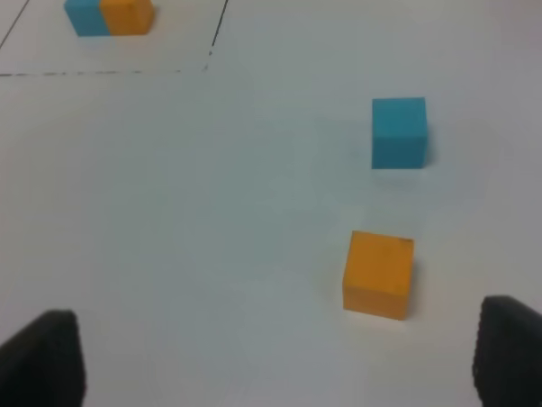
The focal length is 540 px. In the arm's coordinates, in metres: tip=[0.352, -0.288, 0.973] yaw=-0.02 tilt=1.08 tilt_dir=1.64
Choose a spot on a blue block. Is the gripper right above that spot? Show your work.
Blue block: at (398, 132)
Spot straight below the gripper: below the picture
Gap right in the picture ≈ 0.077 m
Gap up in the picture ≈ 0.242 m
Picture right, in the arm's axes = (cos(yaw), sin(yaw)) = (cos(-0.02), sin(-0.02)) = (1.000, -0.020)
Picture up, in the arm's axes = (-sin(yaw), cos(yaw)) = (0.020, 1.000)
Move = gap right * picture right + gap up * picture up = 0.077 * (1.000, -0.020) + 0.242 * (0.020, 1.000) = (0.082, 0.240) m
Target = tip + move = (0.352, -0.288) + (0.082, 0.240) = (0.434, -0.048) m
Distance to move = sqrt(0.082^2 + 0.240^2) = 0.254 m
Lined up (within 0.02 m)? 0.254 >= 0.02, so no
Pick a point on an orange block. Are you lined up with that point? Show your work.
Orange block: at (379, 275)
Spot straight below the gripper: below the picture
Gap right in the picture ≈ 0.046 m
Gap up in the picture ≈ 0.126 m
Picture right, in the arm's axes = (cos(yaw), sin(yaw)) = (cos(-0.02), sin(-0.02)) = (1.000, -0.020)
Picture up, in the arm's axes = (-sin(yaw), cos(yaw)) = (0.020, 1.000)
Move = gap right * picture right + gap up * picture up = 0.046 * (1.000, -0.020) + 0.126 * (0.020, 1.000) = (0.049, 0.125) m
Target = tip + move = (0.352, -0.288) + (0.049, 0.125) = (0.401, -0.163) m
Distance to move = sqrt(0.049^2 + 0.125^2) = 0.134 m
Lined up (within 0.02 m)? 0.134 >= 0.02, so no
